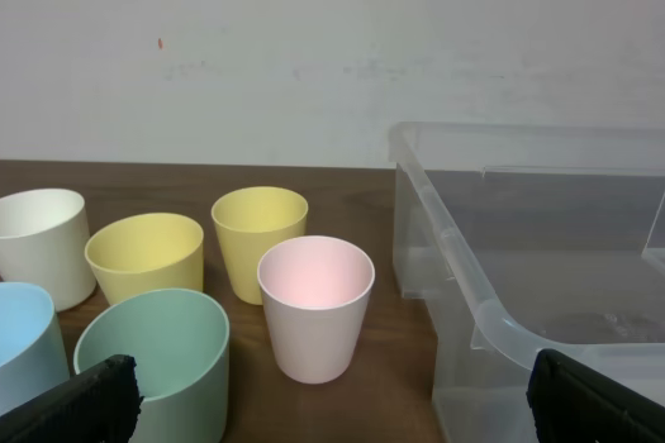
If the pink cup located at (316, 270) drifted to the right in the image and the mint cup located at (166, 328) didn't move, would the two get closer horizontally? No.
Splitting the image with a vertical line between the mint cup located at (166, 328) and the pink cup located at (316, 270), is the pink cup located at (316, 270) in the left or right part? Right.
